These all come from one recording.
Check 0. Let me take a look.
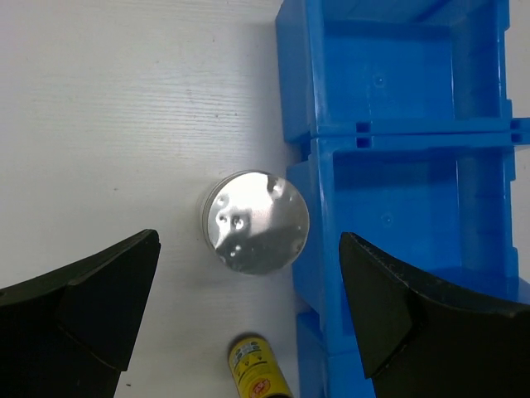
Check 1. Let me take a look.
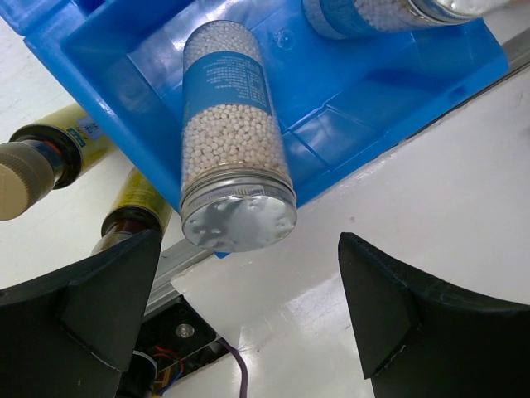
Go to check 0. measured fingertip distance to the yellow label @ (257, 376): 15.9 centimeters
